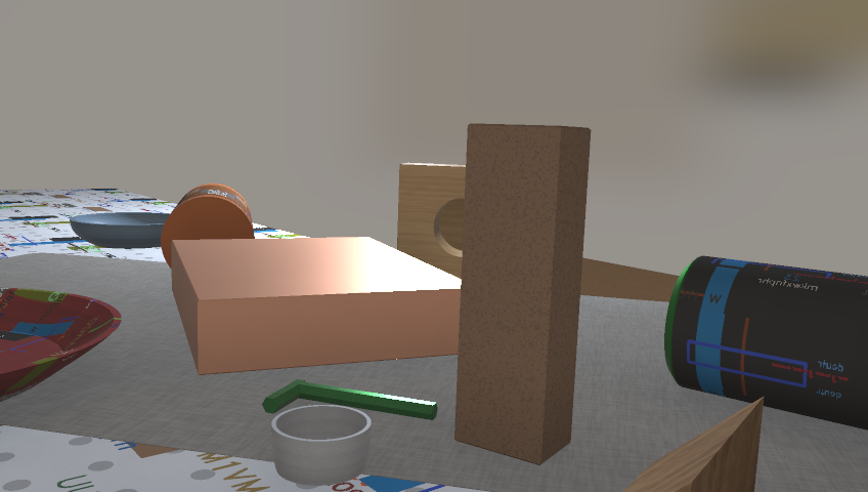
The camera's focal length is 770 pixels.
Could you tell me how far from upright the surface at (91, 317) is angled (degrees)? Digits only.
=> 52
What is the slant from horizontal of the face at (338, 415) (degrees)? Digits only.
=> 89
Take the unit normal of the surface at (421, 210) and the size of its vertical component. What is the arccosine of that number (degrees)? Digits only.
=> 90
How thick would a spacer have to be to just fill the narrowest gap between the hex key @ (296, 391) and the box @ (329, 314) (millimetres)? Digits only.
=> 36
